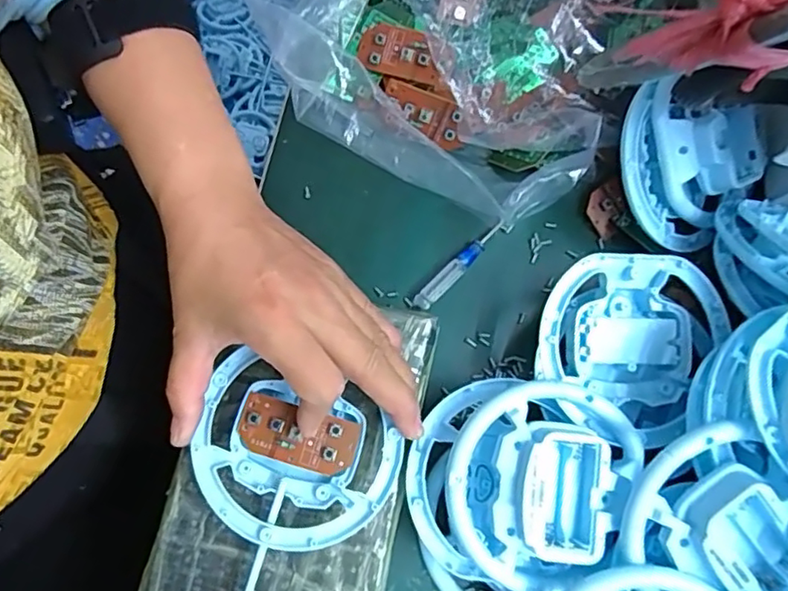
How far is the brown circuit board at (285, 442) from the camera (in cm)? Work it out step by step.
Opposite edges: (239, 417), (356, 454)
Actual span ≈ 6.3 cm
Apparent span = √((356 - 239)² + (454 - 417)²) = 123 px
Focal length ≈ 600 px
Distance from the camera = focal length · actual span / apparent span = 600 · 6.3 / 123 = 30.7 cm
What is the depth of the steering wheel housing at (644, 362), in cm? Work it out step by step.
Opposite edges: (674, 255), (605, 399)
Actual span ≈ 8.6 cm
Apparent span = √((674 - 605)² + (399 - 255)²) = 160 px
Distance from the camera = focal length · actual span / apparent span = 600 · 8.6 / 160 = 32.2 cm
